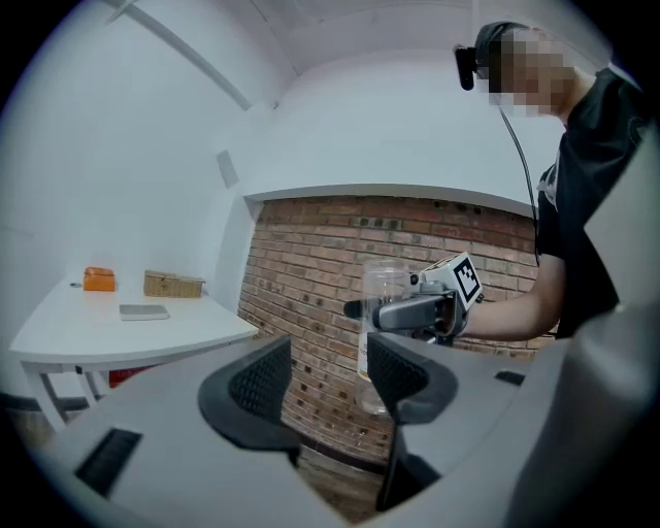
From where the camera stands, is the spot at pixel (x=387, y=309) or the spot at pixel (x=271, y=268) closer? Answer: The spot at pixel (x=387, y=309)
i need the depth for the spot at pixel (x=191, y=237)
Roughly is fine. Answer: 741 mm
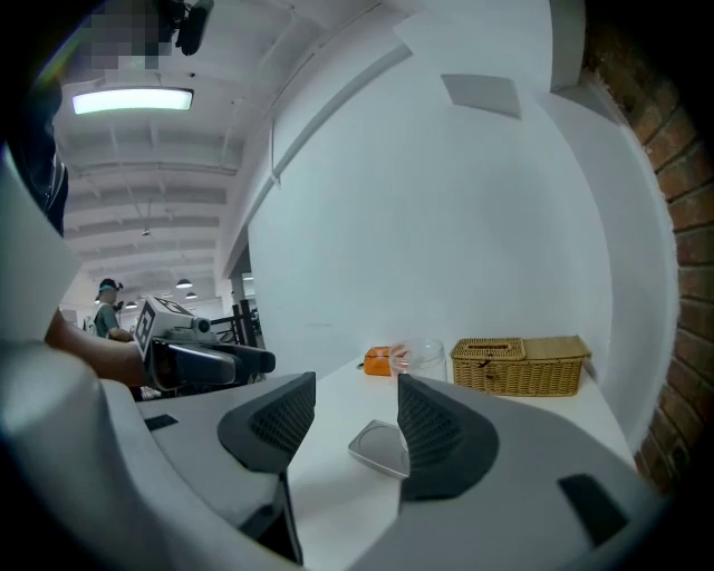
From where the camera stands, is the spot at pixel (x=492, y=390) or the spot at pixel (x=227, y=163) closer? Answer: The spot at pixel (x=492, y=390)
i need the depth for the spot at pixel (x=437, y=151)
Roughly is fine. Answer: 445 mm
